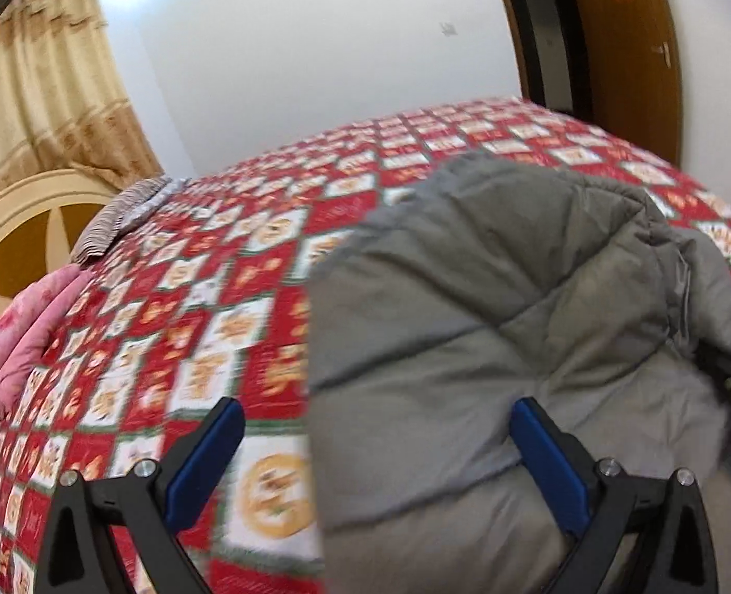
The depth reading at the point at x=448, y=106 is 1.05 m.
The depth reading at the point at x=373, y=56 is 1.66 m.
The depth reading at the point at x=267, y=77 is 1.73 m.
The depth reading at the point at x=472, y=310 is 0.13 m.
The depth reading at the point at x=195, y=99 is 1.77 m.
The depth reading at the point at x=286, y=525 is 0.14 m.
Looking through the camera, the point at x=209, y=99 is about 1.79 m away.
